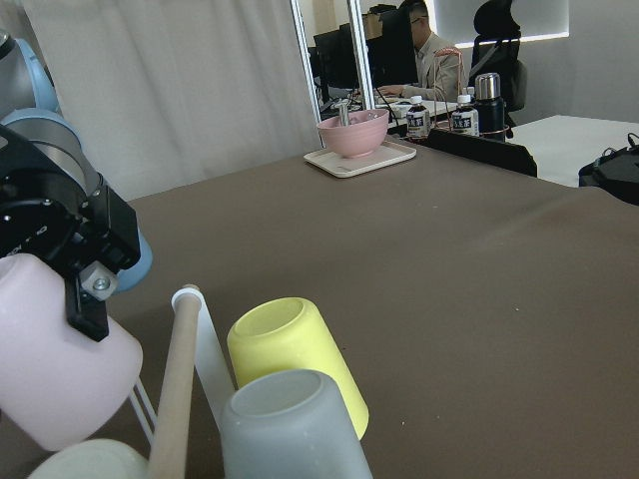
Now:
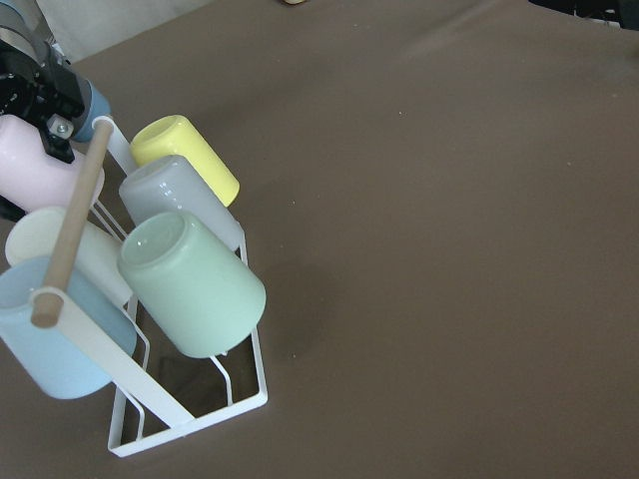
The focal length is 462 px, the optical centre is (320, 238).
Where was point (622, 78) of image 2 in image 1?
out of view
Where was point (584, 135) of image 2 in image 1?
out of view
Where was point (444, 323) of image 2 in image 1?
out of view
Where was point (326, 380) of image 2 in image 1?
out of view
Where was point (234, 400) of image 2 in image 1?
out of view
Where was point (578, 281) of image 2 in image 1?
out of view
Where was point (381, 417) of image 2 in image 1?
out of view
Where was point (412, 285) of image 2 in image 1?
out of view
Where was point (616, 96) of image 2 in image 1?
out of view
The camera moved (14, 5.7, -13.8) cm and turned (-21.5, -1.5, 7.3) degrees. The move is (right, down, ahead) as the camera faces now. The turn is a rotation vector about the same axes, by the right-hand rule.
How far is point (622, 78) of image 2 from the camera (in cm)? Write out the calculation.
Match in image 1: out of view, so can't triangulate
Estimated depth ≈ 48.4 cm
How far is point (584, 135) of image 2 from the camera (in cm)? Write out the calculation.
Match in image 1: out of view, so can't triangulate
Estimated depth ≈ 44.6 cm
